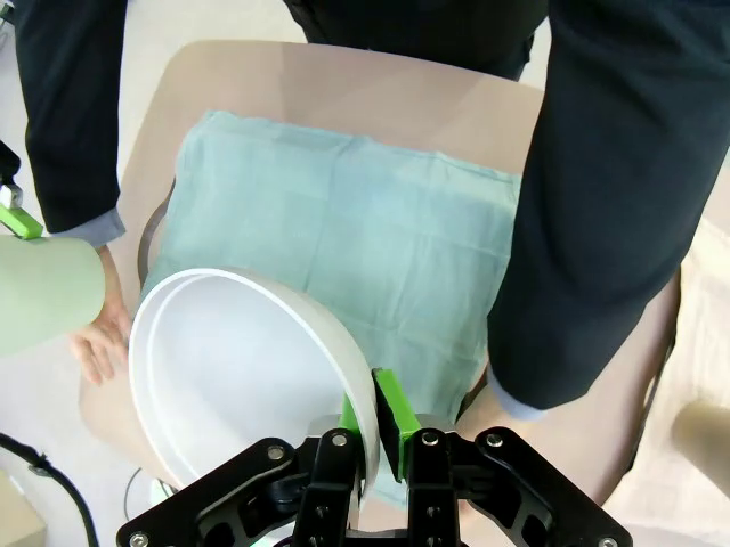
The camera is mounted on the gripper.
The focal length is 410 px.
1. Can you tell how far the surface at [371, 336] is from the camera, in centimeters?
41.8
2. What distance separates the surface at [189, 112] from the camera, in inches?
19.1
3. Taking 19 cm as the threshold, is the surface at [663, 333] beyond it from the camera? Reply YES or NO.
YES.
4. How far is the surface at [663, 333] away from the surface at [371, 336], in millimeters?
325
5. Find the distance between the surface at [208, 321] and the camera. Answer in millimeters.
168
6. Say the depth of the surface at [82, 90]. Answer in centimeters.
23.2
